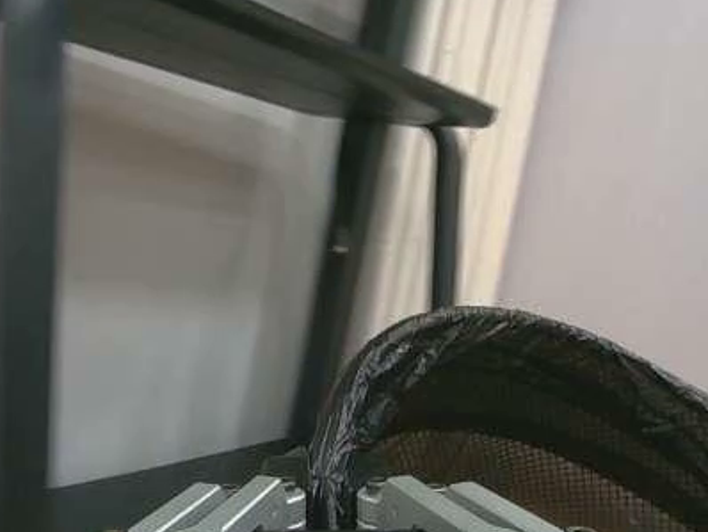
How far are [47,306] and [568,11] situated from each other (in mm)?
1096

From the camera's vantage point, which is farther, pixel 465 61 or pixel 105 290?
pixel 465 61

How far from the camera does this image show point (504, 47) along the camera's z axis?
1122mm

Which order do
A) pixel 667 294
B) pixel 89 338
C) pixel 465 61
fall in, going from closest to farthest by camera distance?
pixel 89 338
pixel 465 61
pixel 667 294

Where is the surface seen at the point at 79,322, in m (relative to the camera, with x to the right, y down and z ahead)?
(-0.318, 0.066, 0.782)

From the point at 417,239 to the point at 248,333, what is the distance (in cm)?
28.1

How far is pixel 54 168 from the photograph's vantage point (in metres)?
0.44

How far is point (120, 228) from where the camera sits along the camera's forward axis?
2.633 feet

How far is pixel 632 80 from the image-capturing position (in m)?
1.20

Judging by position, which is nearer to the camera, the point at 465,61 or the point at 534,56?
the point at 465,61

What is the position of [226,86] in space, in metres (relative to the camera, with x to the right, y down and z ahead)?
(-0.143, -0.198, 0.783)

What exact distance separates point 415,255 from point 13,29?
69.5 cm

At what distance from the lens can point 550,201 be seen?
1.27m

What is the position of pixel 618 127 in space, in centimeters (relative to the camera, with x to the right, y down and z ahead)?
(43.0, -22.5, 121.3)

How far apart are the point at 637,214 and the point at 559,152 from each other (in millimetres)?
170

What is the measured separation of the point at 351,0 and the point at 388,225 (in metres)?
0.33

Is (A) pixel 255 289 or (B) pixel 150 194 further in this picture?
(A) pixel 255 289

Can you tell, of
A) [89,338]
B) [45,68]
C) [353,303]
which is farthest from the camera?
[353,303]

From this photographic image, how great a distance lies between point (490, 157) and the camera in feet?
3.80

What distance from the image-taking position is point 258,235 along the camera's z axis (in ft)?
3.25

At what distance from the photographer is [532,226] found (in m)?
1.28

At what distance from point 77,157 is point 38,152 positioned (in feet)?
1.04

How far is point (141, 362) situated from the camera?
867mm
